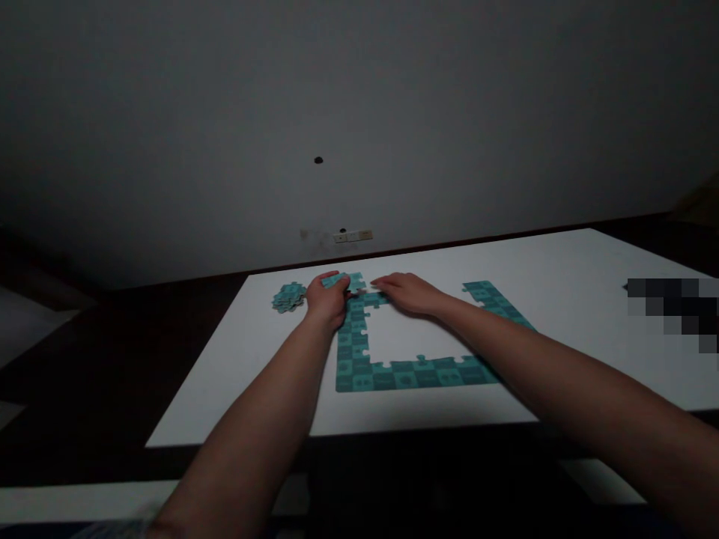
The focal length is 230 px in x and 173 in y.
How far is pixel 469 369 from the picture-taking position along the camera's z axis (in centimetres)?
32.9

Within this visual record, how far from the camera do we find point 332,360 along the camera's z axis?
372mm

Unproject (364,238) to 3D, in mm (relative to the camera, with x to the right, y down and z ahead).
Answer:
(33, -275, 1530)

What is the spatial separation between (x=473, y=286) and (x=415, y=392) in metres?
0.272

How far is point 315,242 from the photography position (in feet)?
5.114

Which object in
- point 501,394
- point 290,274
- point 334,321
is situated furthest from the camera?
point 290,274

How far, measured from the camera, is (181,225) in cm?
153.1

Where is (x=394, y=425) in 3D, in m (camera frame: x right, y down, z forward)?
(0.044, 0.262, 0.302)

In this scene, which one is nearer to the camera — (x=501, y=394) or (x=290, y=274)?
(x=501, y=394)

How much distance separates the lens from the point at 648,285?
39.9cm

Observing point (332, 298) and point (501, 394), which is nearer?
point (501, 394)

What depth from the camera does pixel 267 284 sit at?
2.026 feet

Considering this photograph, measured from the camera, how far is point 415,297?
0.370m

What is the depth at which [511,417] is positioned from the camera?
0.285 metres

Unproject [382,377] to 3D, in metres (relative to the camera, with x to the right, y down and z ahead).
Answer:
(0.032, 0.204, 0.335)

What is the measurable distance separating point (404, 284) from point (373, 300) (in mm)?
106

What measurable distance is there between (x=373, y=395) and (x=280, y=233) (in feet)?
4.722

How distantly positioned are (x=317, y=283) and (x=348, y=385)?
0.751 feet

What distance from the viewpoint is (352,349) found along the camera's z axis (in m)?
0.383

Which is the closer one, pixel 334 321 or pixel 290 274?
pixel 334 321

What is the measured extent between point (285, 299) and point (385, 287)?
0.213 meters

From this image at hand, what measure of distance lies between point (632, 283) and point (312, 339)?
0.543m

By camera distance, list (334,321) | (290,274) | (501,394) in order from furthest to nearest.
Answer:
1. (290,274)
2. (334,321)
3. (501,394)
